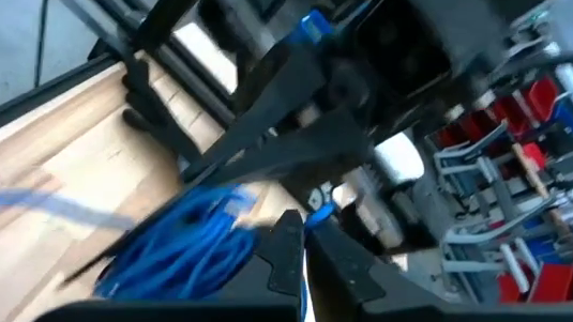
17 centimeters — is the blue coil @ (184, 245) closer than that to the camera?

Yes.

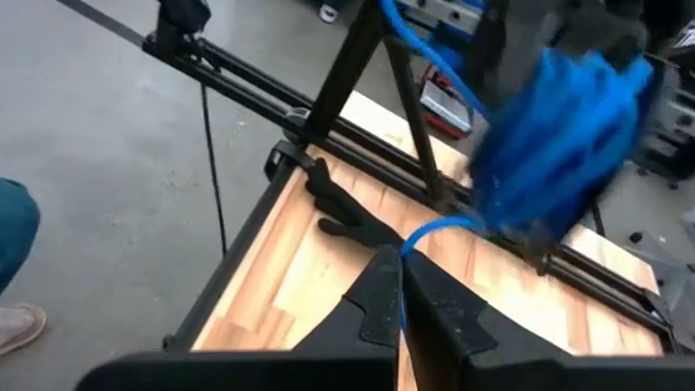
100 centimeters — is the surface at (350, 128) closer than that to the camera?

Yes.

